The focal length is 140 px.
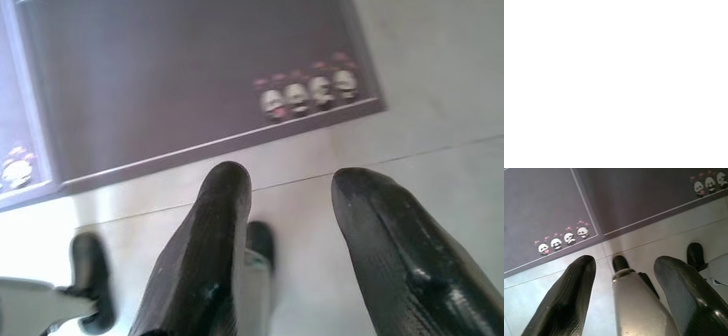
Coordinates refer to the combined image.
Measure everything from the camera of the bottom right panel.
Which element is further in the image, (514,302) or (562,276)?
(514,302)

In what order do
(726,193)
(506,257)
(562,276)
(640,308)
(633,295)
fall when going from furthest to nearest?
(506,257)
(726,193)
(633,295)
(640,308)
(562,276)

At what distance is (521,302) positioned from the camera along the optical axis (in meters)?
0.684

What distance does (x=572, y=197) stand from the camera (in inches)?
24.08

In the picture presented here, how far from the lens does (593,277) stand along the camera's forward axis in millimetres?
101

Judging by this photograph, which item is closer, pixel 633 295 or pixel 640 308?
pixel 640 308

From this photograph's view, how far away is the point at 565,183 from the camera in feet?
1.990

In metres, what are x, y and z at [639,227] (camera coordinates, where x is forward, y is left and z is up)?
(0.624, -0.104, 0.096)

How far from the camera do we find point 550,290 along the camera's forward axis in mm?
65

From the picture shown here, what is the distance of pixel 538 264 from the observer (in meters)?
0.656

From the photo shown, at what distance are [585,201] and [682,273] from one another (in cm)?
60.9

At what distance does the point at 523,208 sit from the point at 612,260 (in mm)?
462

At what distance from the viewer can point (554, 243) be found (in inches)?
25.14

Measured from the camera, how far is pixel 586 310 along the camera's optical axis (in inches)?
3.22

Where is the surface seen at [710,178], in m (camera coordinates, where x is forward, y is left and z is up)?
(0.586, -0.399, 0.295)

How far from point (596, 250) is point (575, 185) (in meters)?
0.292

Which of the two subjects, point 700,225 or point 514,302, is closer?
point 700,225

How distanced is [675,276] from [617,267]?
0.531 meters

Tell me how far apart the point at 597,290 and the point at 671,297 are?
1.999ft

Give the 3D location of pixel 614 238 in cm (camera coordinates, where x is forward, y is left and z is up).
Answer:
(63.0, 0.5, 5.0)

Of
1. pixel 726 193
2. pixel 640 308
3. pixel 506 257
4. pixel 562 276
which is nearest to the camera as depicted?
pixel 562 276

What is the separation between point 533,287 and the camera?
67.2cm

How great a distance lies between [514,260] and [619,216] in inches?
21.09
